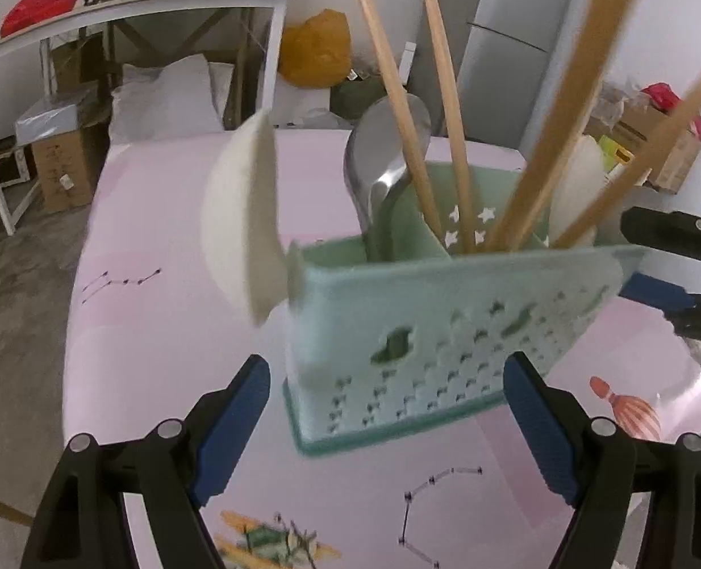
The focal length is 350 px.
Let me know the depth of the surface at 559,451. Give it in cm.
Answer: In this image, the depth of the surface at 559,451 is roughly 6.7 centimeters.
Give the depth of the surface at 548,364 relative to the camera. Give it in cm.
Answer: The camera is separated from the surface at 548,364 by 20.1 centimeters.
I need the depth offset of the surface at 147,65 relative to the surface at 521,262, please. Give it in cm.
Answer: Relative to the camera, the surface at 147,65 is deeper than the surface at 521,262 by 113.5 centimeters.
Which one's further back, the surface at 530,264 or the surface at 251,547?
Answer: Of the surface at 530,264 and the surface at 251,547, the one sitting further away is the surface at 251,547.
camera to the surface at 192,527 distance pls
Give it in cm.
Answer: The camera sees the surface at 192,527 at a depth of 4.8 centimeters.
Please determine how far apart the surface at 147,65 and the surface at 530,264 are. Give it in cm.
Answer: The surface at 147,65 and the surface at 530,264 are 187.5 centimeters apart.
